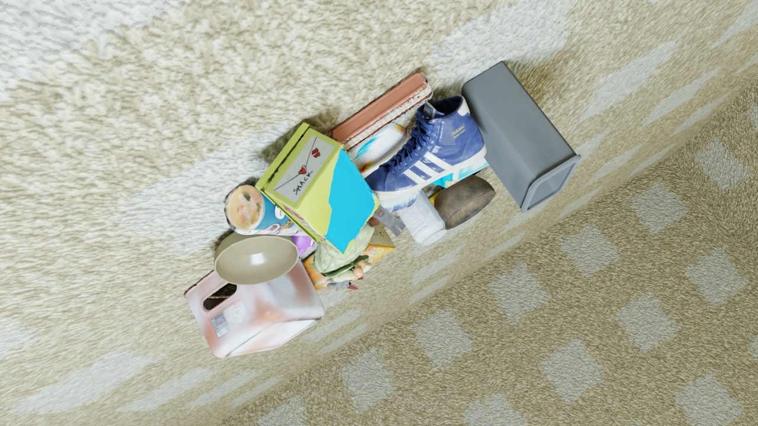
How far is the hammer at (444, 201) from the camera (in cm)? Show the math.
Opposite edges: (408, 229), (492, 187)
Physical size across the line of sight ≈ 24.2 cm
Size in pixels = sqrt((492 - 408)^2 + (229 - 187)^2) = 94 px
Focal length ≈ 540 px
Distance from the camera = focal length * physical size / size in pixels = 540 * 24.2 / 94 = 139.0 cm
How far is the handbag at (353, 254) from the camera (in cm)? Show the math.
Opposite edges: (313, 267), (370, 267)
Physical size across the line of sight ≈ 11.9 cm
Size in pixels = 370 - 313 = 57 px
Distance from the camera = focal length * physical size / size in pixels = 540 * 11.9 / 57 = 112.7 cm
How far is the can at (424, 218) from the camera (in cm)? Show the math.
Opposite edges: (417, 195), (443, 235)
Physical size across the line of sight ≈ 10.8 cm
Size in pixels = sqrt((443 - 417)^2 + (235 - 195)^2) = 48 px
Distance from the camera = focal length * physical size / size in pixels = 540 * 10.8 / 48 = 121.5 cm
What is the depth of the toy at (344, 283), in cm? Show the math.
Opposite edges: (327, 285), (357, 287)
Physical size across the line of sight ≈ 7.3 cm
Size in pixels = sqrt((357 - 327)^2 + (287 - 285)^2) = 30 px
Distance from the camera = focal length * physical size / size in pixels = 540 * 7.3 / 30 = 131.4 cm
